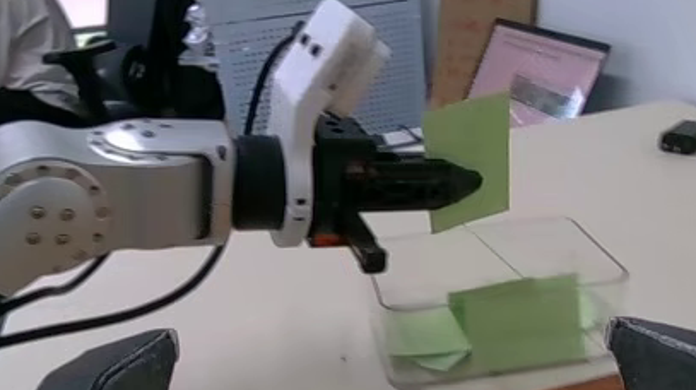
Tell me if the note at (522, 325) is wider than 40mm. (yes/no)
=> yes
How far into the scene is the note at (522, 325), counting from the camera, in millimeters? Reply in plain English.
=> I'd estimate 386mm.
